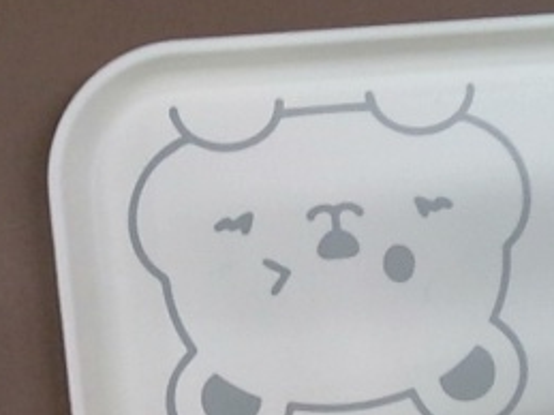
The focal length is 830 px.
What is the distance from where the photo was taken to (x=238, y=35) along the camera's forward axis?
8.56 inches

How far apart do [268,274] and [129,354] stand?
40mm

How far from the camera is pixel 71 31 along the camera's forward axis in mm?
211

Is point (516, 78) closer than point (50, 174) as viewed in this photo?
No

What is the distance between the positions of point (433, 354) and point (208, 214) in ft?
0.224

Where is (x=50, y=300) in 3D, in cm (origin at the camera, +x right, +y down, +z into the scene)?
(-5.7, 2.3, 20.5)

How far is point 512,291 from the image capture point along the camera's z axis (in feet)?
0.720

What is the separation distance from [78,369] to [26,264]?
0.031 metres

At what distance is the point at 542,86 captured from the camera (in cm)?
22.5

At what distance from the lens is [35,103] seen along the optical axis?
208 mm

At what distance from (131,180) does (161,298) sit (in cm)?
3.0

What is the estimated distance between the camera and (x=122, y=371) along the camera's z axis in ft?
0.666

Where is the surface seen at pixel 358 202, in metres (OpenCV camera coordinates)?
(0.020, -0.001, 0.215)

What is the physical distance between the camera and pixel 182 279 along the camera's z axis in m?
0.207

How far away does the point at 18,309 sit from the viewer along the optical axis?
203 millimetres

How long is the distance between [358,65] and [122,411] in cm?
10.6

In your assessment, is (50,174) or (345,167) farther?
(345,167)

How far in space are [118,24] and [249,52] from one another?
0.112 ft

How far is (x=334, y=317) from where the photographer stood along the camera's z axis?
0.212 meters

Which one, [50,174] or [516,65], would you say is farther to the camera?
[516,65]

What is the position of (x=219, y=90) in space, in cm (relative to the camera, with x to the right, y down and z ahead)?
(-1.5, -2.9, 21.1)
